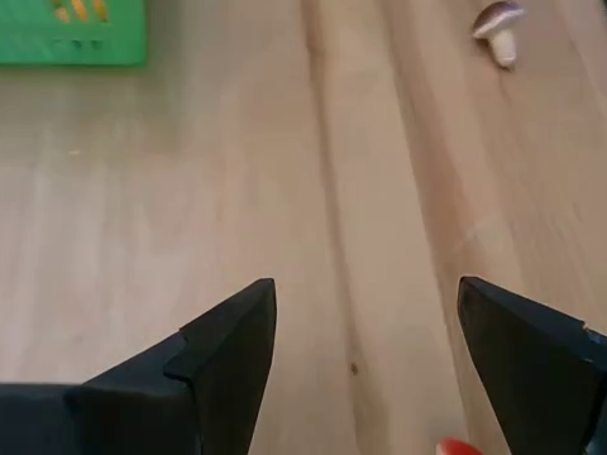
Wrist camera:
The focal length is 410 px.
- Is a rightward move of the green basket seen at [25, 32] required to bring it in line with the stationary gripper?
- Yes
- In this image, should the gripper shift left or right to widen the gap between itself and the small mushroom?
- Left
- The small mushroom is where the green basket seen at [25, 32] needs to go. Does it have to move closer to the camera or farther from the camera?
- Farther
